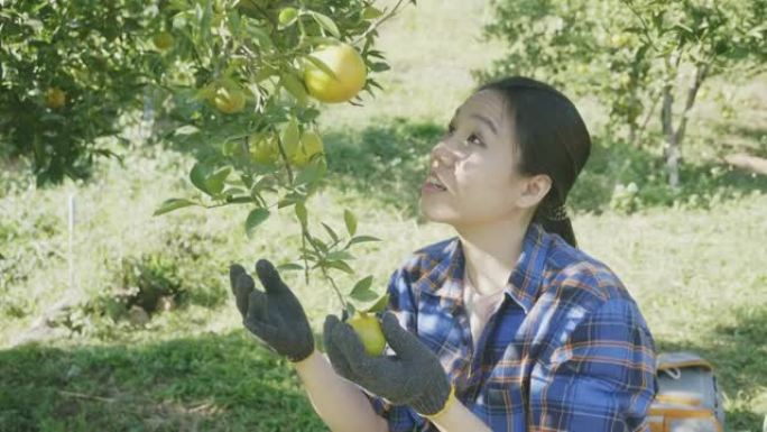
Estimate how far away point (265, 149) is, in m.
1.222
